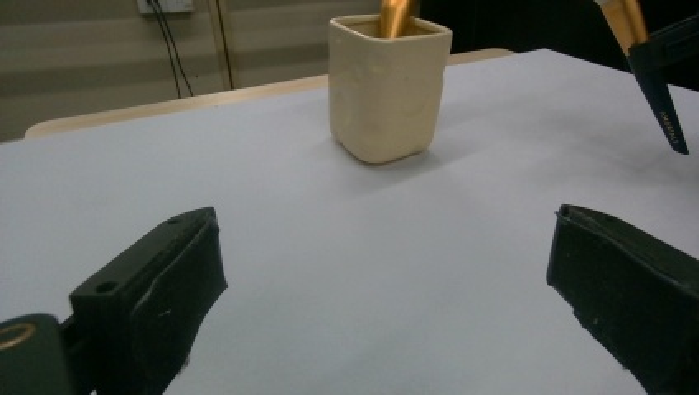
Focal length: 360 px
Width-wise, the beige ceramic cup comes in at 98 millimetres.
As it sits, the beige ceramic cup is 108 millimetres tall.
